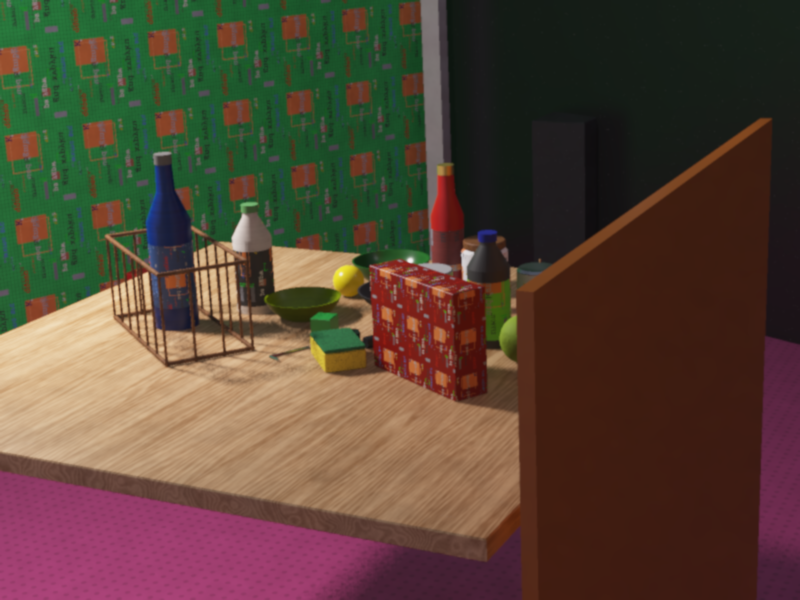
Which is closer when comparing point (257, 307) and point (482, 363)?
point (482, 363)

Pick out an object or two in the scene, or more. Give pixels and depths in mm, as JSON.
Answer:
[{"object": "ball", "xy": [348, 280], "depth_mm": 2572}, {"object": "block", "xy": [324, 322], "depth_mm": 2357}]

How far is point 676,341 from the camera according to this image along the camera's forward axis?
203.5 cm

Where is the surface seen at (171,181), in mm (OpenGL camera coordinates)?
(-385, 200, -2402)

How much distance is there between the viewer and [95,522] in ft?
11.823

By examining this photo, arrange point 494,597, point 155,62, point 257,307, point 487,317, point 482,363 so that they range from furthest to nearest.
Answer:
point 155,62 → point 494,597 → point 257,307 → point 487,317 → point 482,363

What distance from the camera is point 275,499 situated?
5.780 feet

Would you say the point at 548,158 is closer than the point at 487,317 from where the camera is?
No

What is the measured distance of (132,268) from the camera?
92.85 inches

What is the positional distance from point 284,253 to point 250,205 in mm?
446

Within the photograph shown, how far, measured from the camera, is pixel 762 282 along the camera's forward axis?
250.9cm

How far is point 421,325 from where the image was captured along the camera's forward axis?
2.095 metres

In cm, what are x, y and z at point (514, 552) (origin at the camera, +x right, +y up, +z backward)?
(26.9, -59.2, -334.7)

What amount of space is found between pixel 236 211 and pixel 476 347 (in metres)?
3.368

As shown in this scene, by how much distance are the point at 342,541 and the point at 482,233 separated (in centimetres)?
139.6

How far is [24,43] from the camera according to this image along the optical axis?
4.666 metres

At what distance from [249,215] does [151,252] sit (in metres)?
0.185

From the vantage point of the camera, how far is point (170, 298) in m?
2.430
